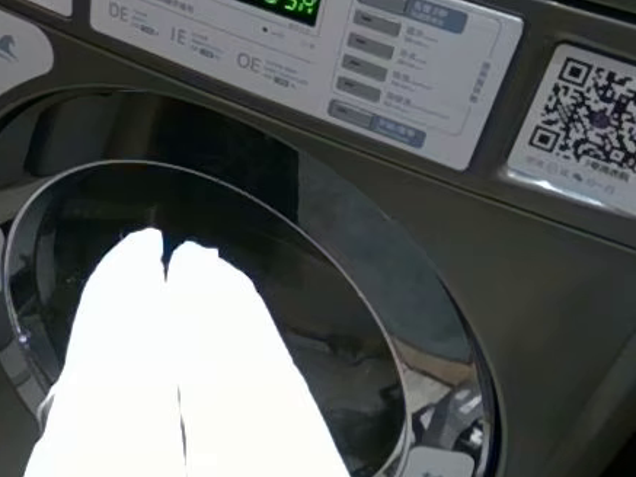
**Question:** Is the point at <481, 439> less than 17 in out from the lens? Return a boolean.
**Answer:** false

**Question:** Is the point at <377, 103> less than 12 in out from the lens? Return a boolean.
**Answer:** false

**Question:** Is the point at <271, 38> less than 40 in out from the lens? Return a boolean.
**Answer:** true

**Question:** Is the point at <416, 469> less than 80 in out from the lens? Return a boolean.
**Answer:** true

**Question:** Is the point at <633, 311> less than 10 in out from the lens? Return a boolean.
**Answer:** false

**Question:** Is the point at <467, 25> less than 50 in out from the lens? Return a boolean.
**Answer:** true

